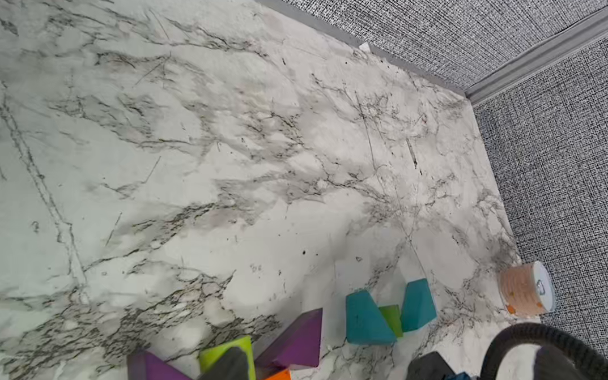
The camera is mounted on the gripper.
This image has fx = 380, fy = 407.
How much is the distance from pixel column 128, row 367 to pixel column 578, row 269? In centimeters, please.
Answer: 70.0
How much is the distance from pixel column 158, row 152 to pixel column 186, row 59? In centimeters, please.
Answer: 8.7
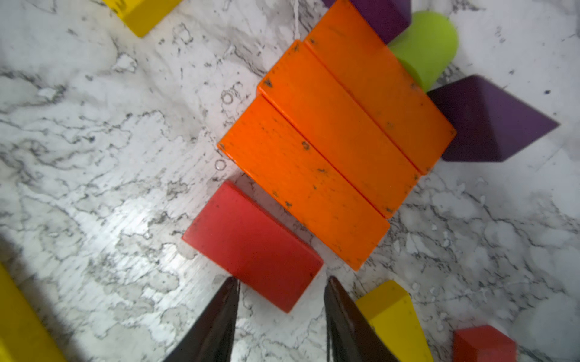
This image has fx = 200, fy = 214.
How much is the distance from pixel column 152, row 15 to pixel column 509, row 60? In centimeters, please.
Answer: 20.4
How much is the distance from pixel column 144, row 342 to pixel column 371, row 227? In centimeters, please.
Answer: 12.3
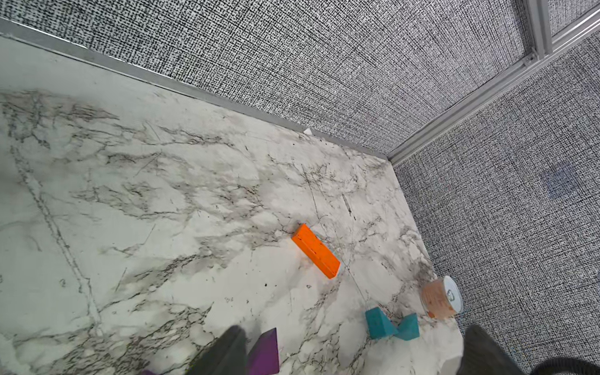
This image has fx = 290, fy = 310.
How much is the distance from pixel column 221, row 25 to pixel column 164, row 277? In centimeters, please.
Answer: 30.6
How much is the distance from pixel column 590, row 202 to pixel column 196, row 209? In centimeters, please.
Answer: 74.5
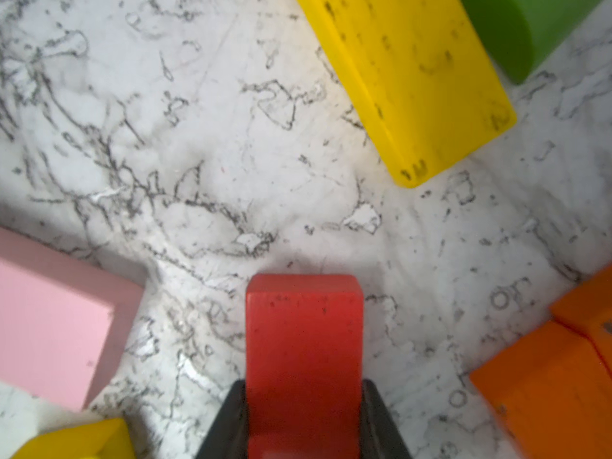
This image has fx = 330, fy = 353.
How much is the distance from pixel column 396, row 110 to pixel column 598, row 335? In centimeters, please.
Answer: 7.4
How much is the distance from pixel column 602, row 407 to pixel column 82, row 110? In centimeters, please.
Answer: 15.6
